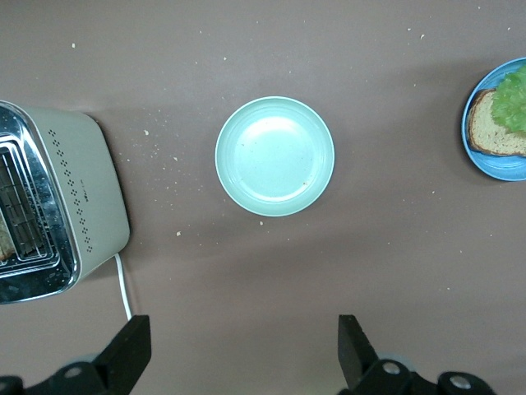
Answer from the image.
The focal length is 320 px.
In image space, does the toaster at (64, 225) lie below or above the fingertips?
The toaster at (64, 225) appears above the fingertips in the picture.
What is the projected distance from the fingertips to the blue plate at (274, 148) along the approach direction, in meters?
0.393 m more.
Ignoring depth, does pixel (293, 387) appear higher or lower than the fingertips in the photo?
Pixel (293, 387) is lower in the photo.
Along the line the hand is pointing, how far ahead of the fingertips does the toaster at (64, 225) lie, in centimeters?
That'd be 23.0 cm.
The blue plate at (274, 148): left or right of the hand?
It's right for the blue plate at (274, 148).
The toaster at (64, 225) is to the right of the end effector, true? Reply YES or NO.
NO.
